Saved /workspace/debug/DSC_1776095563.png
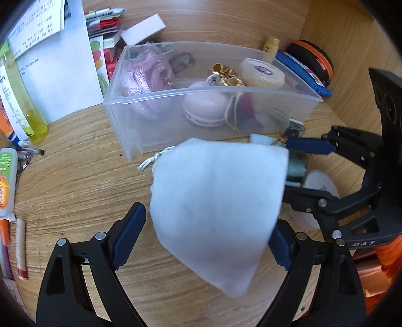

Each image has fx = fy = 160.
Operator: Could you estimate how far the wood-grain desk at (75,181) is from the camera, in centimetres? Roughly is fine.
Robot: 13 cm.
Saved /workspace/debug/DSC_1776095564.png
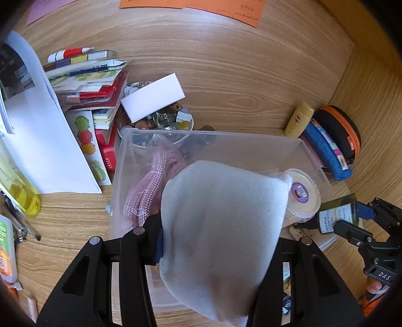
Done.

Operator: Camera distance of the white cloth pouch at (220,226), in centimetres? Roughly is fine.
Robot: 7 cm or so.
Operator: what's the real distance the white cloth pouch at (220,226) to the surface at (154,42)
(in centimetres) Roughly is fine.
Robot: Roughly 23 cm.
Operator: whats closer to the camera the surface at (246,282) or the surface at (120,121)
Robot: I'd say the surface at (246,282).
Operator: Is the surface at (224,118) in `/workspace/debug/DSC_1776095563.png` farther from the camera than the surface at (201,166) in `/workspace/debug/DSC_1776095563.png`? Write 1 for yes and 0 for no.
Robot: 1
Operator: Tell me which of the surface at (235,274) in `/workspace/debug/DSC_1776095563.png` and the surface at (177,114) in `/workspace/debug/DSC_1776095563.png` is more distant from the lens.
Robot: The surface at (177,114) in `/workspace/debug/DSC_1776095563.png` is deeper.
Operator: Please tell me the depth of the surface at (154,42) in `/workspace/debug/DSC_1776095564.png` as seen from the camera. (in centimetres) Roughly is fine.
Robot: Around 16 cm.
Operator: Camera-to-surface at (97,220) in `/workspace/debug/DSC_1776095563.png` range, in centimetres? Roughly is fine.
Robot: That's 12 cm.
